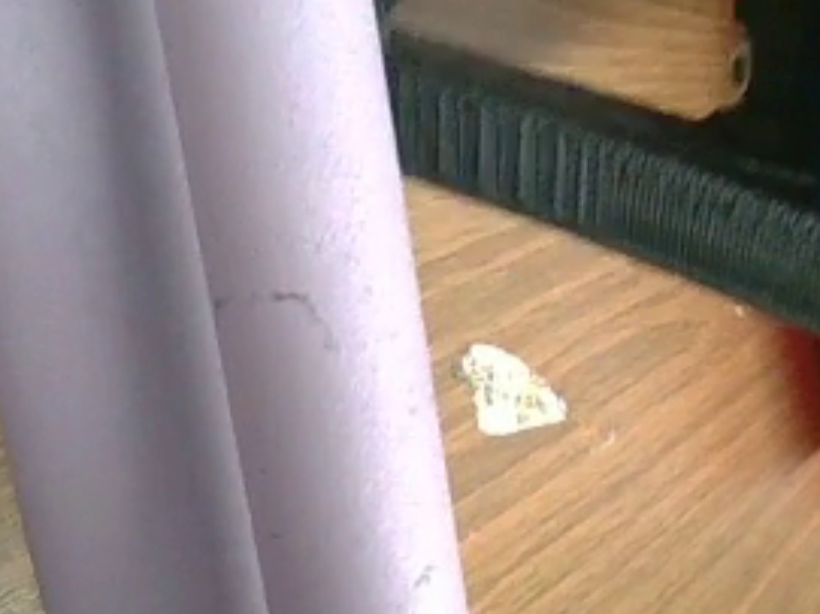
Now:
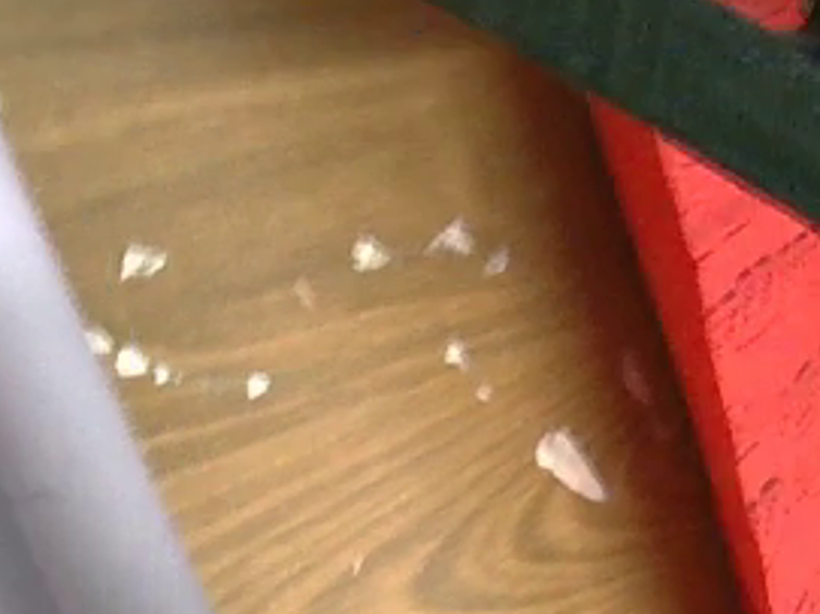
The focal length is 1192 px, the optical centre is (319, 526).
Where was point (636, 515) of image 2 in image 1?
out of view
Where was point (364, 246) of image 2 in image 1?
out of view
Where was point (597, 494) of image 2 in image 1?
out of view
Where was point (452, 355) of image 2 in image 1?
out of view
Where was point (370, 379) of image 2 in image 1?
out of view
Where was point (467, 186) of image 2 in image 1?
out of view
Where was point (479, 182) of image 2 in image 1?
out of view
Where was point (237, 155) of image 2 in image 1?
out of view
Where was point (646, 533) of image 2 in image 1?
out of view
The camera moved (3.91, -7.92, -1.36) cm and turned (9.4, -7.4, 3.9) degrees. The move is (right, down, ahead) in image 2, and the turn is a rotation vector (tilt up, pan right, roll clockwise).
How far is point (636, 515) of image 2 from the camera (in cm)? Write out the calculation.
In image 1: out of view, so can't triangulate
Estimated depth ≈ 25.5 cm
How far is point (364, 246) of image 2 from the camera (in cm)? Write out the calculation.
In image 1: out of view, so can't triangulate
Estimated depth ≈ 21.1 cm
